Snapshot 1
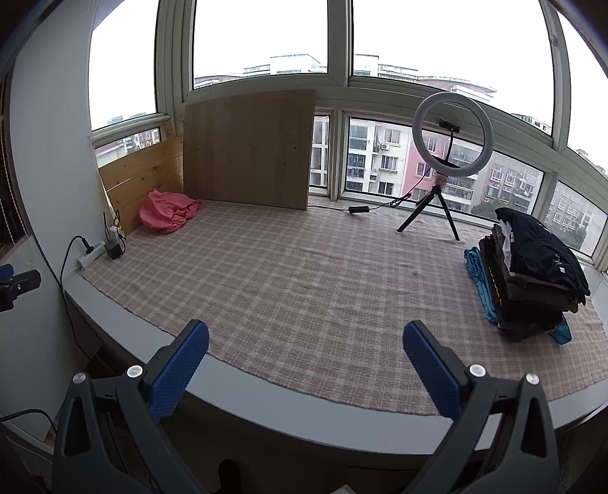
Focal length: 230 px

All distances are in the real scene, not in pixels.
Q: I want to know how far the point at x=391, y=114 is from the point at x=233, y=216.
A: About 60 cm
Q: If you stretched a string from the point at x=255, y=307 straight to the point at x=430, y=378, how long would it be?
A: About 38 cm
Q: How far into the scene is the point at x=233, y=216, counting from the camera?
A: About 73 cm
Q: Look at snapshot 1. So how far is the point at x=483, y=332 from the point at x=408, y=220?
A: About 40 cm
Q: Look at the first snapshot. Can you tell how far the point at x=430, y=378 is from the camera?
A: About 8 cm
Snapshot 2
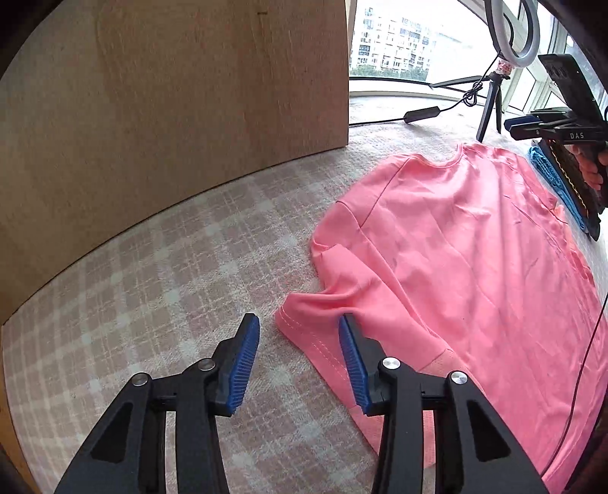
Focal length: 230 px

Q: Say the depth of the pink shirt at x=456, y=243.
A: About 17 cm
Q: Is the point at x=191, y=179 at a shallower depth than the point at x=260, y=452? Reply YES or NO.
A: NO
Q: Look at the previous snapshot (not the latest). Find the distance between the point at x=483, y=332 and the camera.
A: About 35 cm
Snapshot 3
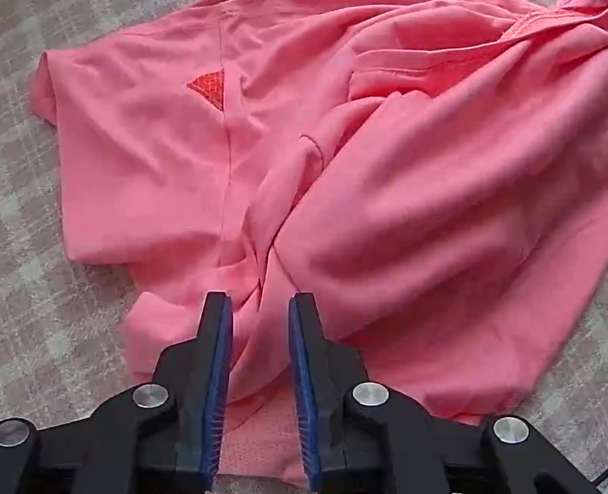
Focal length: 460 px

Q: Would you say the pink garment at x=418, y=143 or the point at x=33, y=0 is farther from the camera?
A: The point at x=33, y=0
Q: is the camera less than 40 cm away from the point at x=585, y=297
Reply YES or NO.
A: YES
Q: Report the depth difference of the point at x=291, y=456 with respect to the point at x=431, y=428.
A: About 10 cm
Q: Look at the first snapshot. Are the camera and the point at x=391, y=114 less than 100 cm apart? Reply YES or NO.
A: YES
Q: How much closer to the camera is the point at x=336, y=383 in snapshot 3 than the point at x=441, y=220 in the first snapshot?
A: 65 cm
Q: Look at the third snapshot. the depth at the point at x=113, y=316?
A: About 19 cm
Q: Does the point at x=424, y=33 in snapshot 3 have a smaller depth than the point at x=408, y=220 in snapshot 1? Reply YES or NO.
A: YES
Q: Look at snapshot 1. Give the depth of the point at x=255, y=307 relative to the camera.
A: About 43 cm
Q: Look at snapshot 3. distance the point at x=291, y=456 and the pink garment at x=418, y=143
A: About 13 cm
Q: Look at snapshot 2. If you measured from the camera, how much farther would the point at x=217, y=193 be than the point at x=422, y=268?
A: About 4 cm
